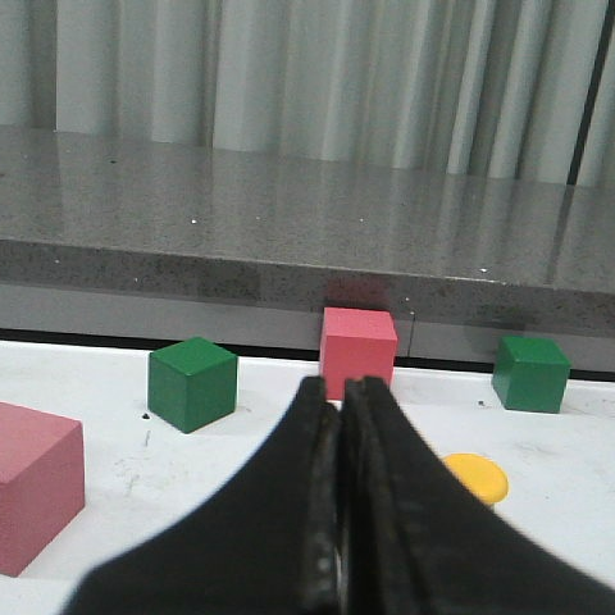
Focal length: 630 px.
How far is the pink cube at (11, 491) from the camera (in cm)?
33.9
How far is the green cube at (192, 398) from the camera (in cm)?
48.6
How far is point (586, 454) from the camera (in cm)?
49.1
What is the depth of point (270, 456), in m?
0.09
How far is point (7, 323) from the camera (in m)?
0.57
